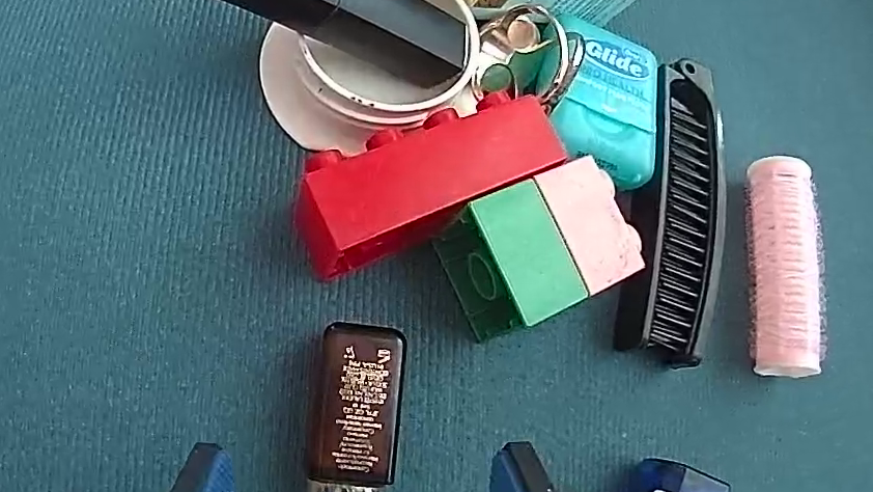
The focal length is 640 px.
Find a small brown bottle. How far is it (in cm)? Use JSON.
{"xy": [353, 419], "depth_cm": 13.8}
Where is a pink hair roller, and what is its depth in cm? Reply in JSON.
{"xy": [784, 242], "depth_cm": 16.6}
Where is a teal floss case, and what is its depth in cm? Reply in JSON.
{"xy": [606, 115], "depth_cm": 16.7}
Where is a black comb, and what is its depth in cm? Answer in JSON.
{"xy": [669, 302], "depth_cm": 16.3}
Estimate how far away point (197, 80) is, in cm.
16.7
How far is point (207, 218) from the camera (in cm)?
16.0
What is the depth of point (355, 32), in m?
0.143
